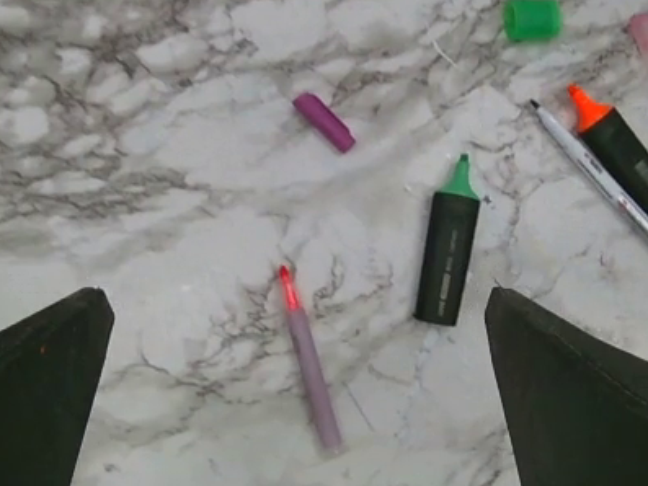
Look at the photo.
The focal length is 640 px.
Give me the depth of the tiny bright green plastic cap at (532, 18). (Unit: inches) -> 15.1 inches
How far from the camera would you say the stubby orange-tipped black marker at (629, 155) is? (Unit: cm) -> 37.6 centimetres
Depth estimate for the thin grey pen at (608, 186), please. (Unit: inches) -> 14.9 inches
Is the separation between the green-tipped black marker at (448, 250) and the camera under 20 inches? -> yes
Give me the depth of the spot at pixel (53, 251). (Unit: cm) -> 34.9 centimetres
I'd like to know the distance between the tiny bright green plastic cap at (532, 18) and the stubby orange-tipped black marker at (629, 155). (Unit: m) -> 0.101 metres
